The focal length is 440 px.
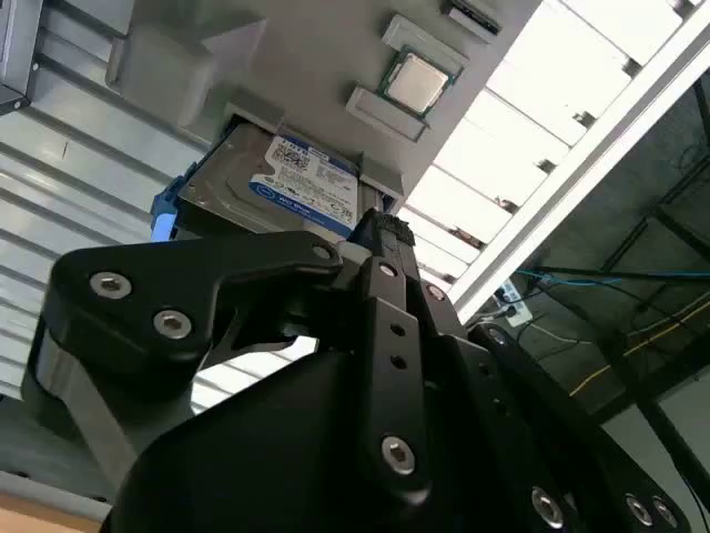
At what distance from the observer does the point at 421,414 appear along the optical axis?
0.07 metres

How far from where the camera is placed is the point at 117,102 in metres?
0.31

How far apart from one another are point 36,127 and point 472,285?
0.36 metres

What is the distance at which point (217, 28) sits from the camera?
10.85 inches

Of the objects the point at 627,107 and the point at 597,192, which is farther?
the point at 597,192

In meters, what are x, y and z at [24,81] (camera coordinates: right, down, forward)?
(-0.221, -0.123, 0.294)

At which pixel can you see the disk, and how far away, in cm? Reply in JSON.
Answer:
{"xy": [282, 183], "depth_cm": 23.0}

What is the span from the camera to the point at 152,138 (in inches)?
12.66

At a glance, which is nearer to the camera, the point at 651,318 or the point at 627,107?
the point at 627,107

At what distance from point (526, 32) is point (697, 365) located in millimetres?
1575

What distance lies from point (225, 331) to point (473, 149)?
0.27m

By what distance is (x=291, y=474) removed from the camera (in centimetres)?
6.1

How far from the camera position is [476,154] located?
32.4 cm

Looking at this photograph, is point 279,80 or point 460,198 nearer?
point 279,80

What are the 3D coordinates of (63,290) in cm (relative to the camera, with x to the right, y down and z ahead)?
(-4.6, 0.4, 6.9)

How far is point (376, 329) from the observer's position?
0.09m

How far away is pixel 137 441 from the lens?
0.210 ft

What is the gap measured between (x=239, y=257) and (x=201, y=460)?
48 mm
